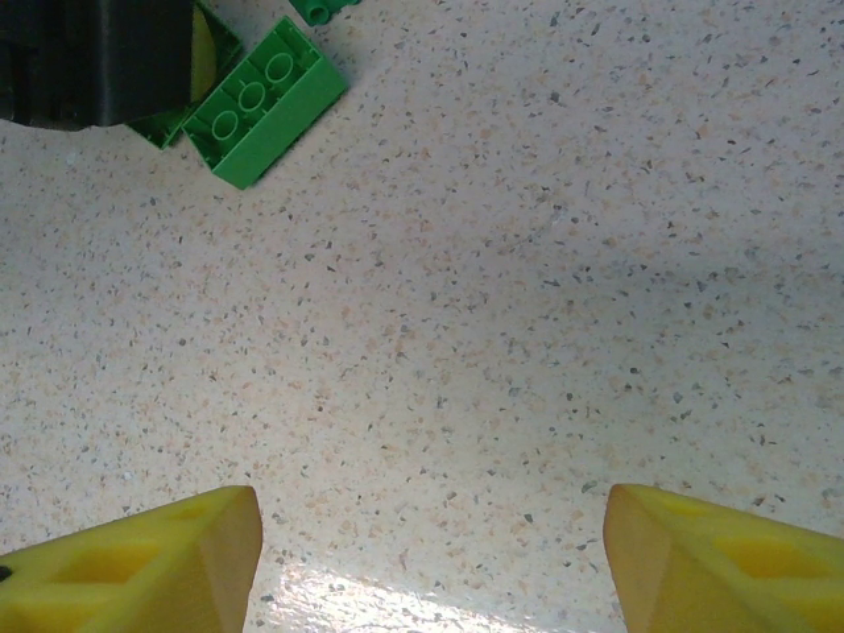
Does moving the green lego at (285, 85) to the image centre require decreasing its x-coordinate?
(a) yes (b) no
Answer:
(b)
To tow the green brick at (162, 128) closer to the centre of the photo, which side of it should the rope be tied to, right or left?
(a) left (b) right
Answer:
(b)
